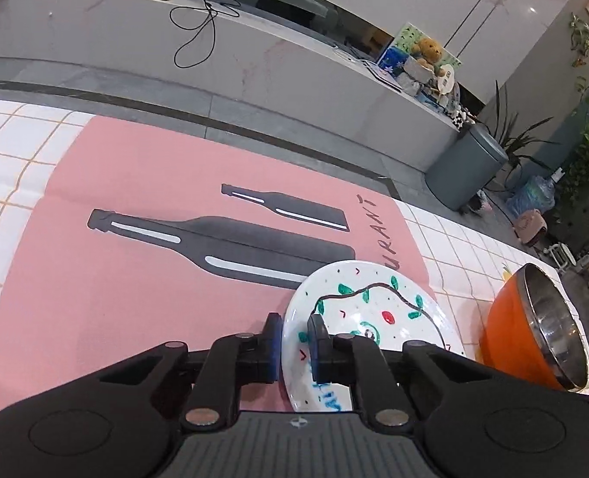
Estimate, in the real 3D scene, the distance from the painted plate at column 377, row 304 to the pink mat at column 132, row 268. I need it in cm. That's roughly 15.3cm.
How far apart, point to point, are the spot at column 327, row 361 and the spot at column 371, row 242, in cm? I get 19.0cm.
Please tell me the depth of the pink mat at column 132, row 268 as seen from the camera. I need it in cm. About 16.2cm from the camera.
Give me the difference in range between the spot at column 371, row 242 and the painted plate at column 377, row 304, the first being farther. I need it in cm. My estimate is 7.0cm.
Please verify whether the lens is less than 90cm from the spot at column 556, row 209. no
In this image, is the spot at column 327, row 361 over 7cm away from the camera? yes
